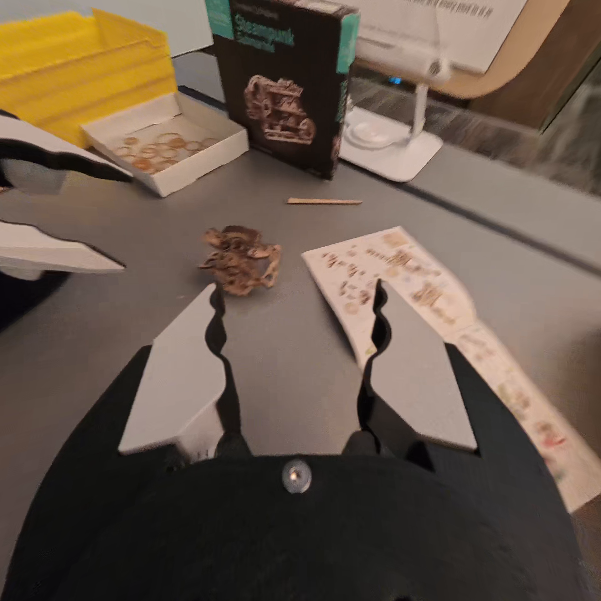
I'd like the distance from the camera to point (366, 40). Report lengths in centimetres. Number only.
29.4
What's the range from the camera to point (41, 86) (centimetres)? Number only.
32.5
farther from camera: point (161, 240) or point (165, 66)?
point (165, 66)
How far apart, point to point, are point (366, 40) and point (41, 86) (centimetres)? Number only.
41.3
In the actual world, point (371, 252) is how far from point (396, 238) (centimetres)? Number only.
4.4
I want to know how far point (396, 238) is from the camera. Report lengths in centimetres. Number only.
32.4
